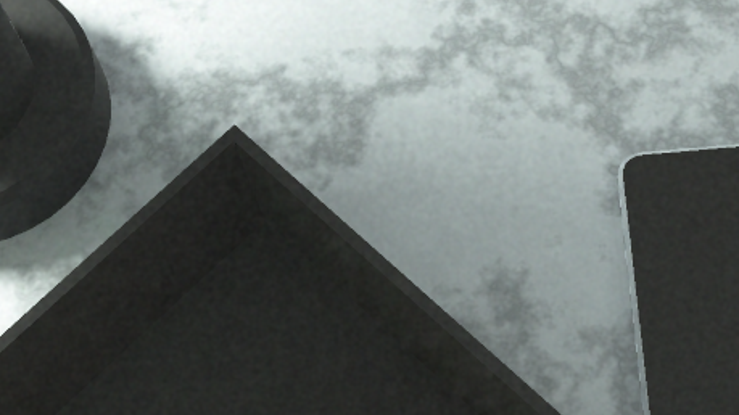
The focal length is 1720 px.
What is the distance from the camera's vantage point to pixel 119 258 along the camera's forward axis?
64.9 centimetres

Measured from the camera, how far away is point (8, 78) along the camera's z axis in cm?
69.5

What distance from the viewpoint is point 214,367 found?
2.278ft

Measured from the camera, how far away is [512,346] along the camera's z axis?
0.687 meters

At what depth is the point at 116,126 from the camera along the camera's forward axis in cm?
75.1

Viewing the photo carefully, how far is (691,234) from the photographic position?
69.1 cm

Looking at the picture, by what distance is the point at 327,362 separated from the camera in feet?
2.263

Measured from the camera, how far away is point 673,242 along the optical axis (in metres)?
0.690
